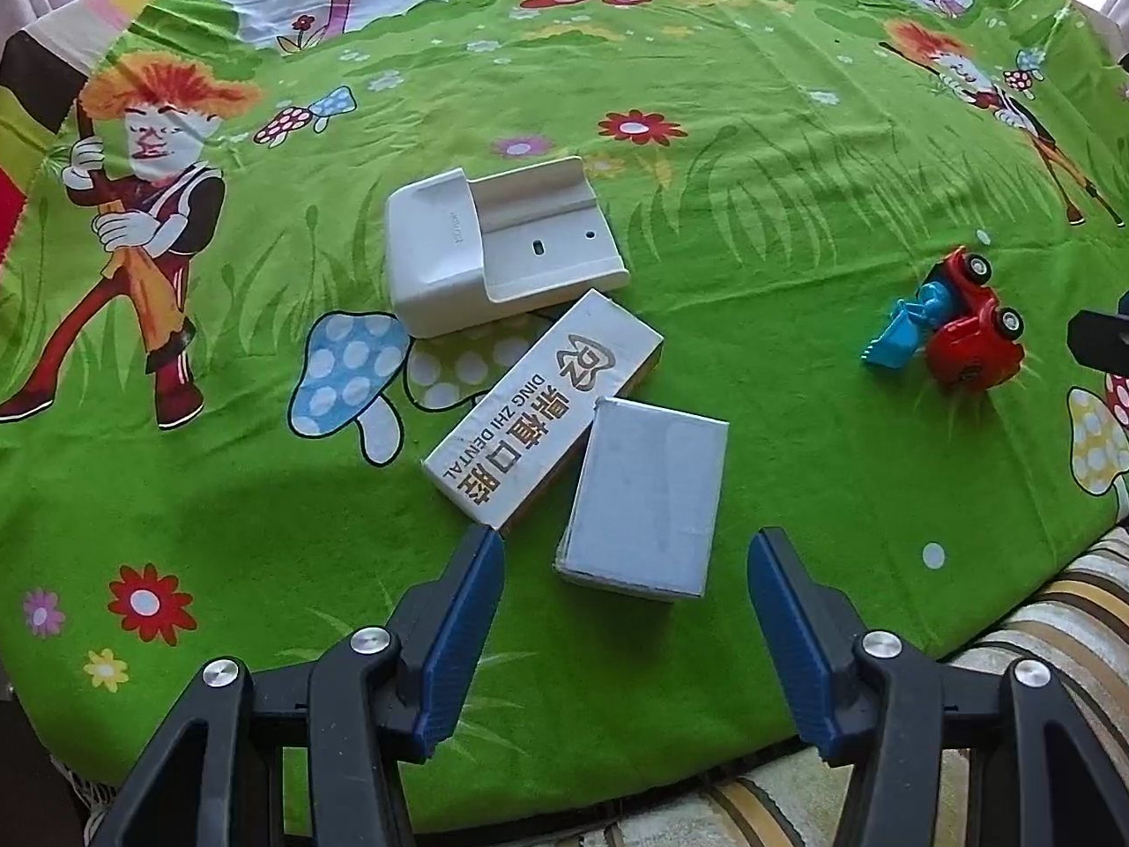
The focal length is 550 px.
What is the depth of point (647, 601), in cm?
15.4
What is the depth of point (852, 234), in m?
0.226
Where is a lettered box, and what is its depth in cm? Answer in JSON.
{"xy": [543, 410], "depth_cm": 15.7}
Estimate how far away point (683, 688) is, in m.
0.144
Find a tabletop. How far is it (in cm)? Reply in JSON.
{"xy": [767, 204], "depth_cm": 22.8}
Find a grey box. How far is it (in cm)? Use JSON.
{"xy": [645, 494], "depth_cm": 12.6}
